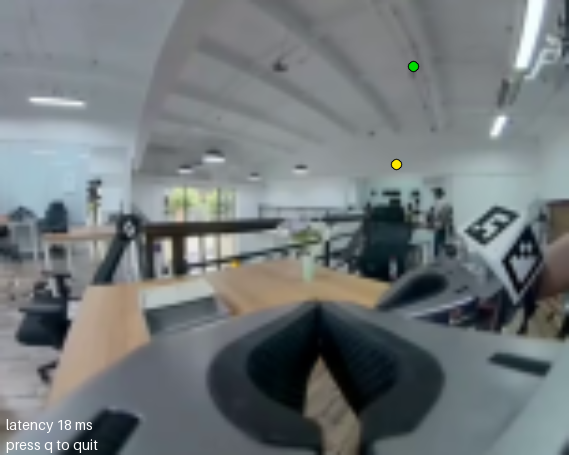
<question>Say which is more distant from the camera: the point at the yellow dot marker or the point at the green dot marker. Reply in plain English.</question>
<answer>Of the point at the yellow dot marker and the point at the green dot marker, the one farther from the camera is the point at the yellow dot marker.</answer>
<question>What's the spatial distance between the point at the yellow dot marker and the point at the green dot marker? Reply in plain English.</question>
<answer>The estimated distance from the point at the green dot marker to the point at the yellow dot marker is 3.30 m.</answer>
